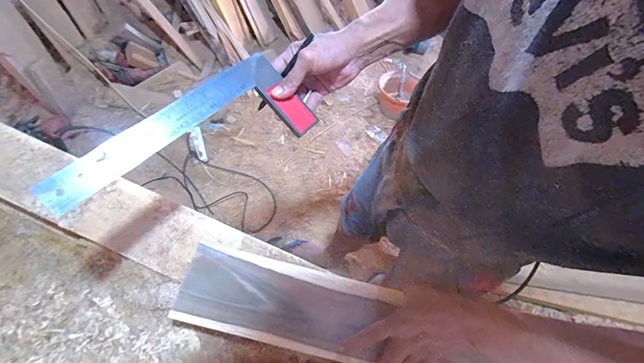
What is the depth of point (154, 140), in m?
0.386
